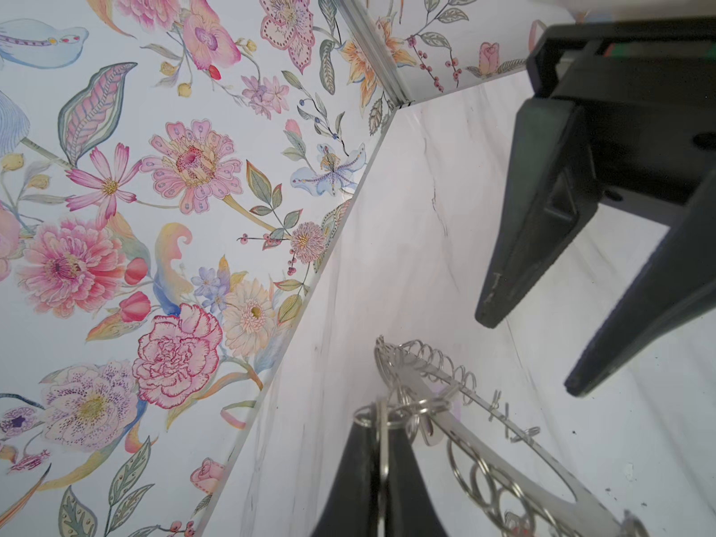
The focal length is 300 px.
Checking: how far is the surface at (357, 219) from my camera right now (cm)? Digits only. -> 67.3
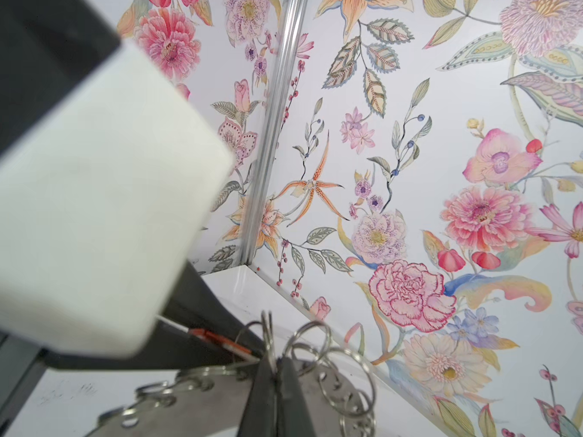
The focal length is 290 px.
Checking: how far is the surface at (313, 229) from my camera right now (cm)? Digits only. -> 74.0
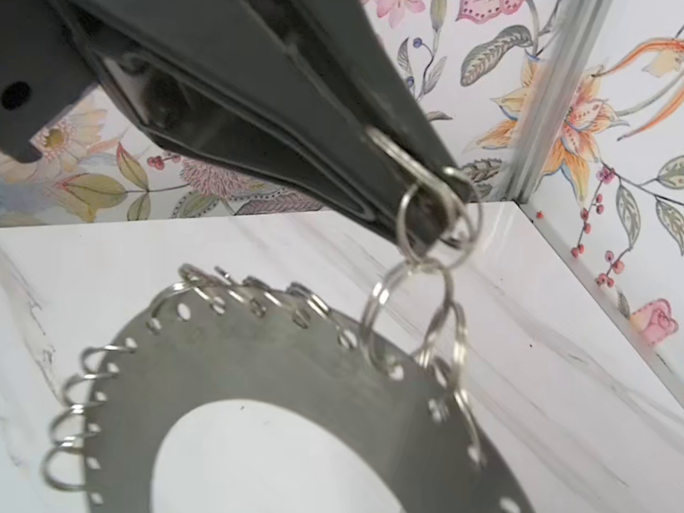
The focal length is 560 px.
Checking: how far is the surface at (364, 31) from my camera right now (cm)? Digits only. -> 10.0
